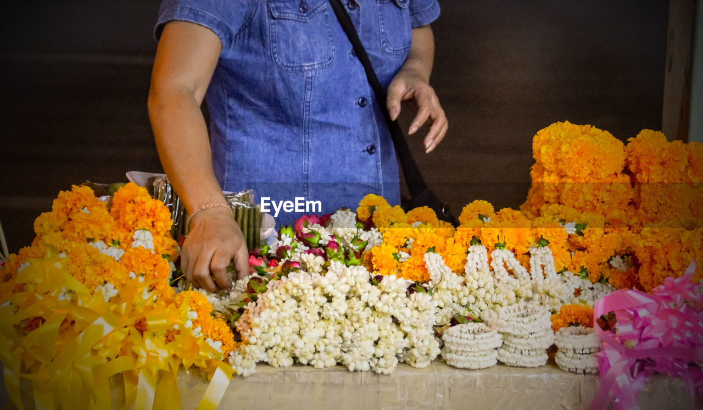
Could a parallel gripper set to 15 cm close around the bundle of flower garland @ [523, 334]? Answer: Yes.
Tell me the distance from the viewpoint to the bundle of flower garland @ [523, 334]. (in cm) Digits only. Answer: 111.4
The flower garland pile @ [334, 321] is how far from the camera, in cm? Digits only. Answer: 112.3
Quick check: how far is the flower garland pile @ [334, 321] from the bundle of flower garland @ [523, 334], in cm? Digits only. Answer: 30.6
